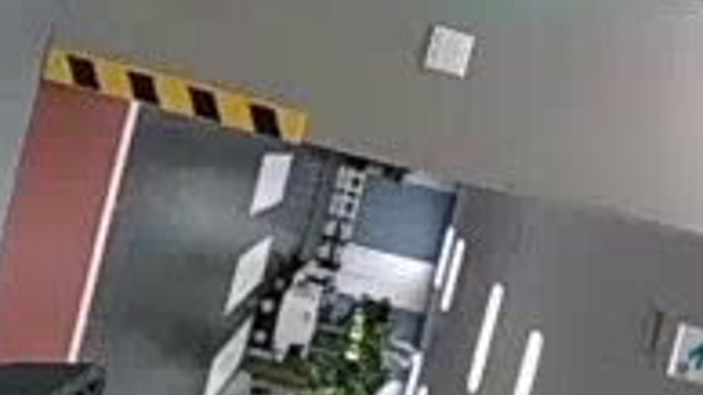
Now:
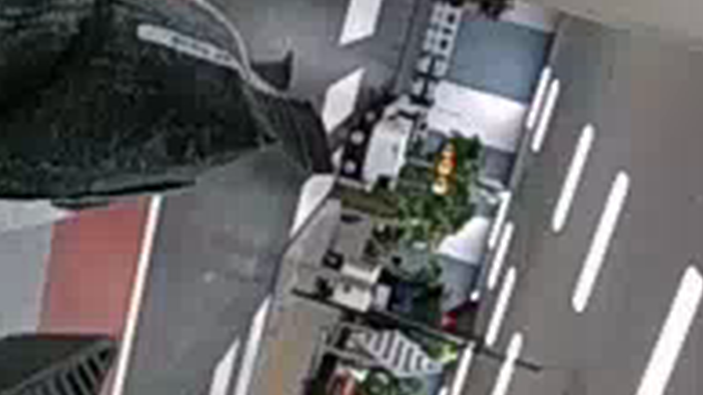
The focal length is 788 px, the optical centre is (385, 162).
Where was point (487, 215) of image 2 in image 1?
[400, 379]
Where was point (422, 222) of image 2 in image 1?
[336, 392]
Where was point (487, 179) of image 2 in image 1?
[398, 342]
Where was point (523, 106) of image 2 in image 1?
[430, 266]
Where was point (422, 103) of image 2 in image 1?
[330, 267]
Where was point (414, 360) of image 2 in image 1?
out of view
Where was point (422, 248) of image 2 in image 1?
out of view
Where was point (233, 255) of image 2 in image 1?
out of view
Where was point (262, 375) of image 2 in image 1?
out of view
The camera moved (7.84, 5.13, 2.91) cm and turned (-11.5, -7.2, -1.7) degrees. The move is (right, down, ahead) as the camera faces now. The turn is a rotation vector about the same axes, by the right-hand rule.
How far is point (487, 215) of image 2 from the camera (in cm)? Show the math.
Same point in image 1: (400, 379)
Lens distortion: small
With the camera's turn undone = (400, 379) rotated by (11.5, 7.2, 1.7) degrees = (494, 219)
Shift in x = 494 - 487 = 7 px, too small to triangulate
Estimated depth ≈ 797.3 cm
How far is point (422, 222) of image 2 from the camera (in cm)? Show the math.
Same point in image 1: (336, 392)
Lens distortion: small
With the camera's turn undone = (336, 392) rotated by (11.5, 7.2, 1.7) degrees = (431, 228)
Shift in x = 431 - 422 = 9 px, too small to triangulate
Estimated depth ≈ 767.6 cm
